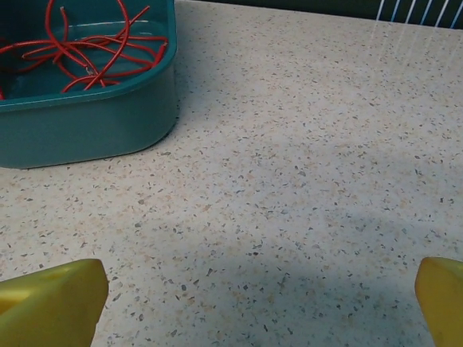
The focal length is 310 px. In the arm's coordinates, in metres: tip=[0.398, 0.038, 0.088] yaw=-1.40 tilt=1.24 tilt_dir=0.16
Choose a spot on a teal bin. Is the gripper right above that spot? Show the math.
Teal bin: at (50, 127)
Where the gripper would land: (254, 345)
Offset right in the picture: about -0.124 m
Offset up in the picture: about 0.103 m
Picture right, in the arm's axes = (cos(yaw), sin(yaw)) = (cos(-1.40), sin(-1.40)) = (0.170, -0.985)
Picture up, in the arm's axes = (-sin(yaw), cos(yaw)) = (0.985, 0.170)
Move = offset right * picture right + offset up * picture up = -0.124 * (0.170, -0.985) + 0.103 * (0.985, 0.170) = (0.080, 0.140) m
New position = tip + move = (0.398, 0.038) + (0.080, 0.140) = (0.478, 0.178) m
Length of the move = sqrt(0.080^2 + 0.140^2) = 0.161 m
Lined up (within 0.02 m)? 0.161 >= 0.02, so no
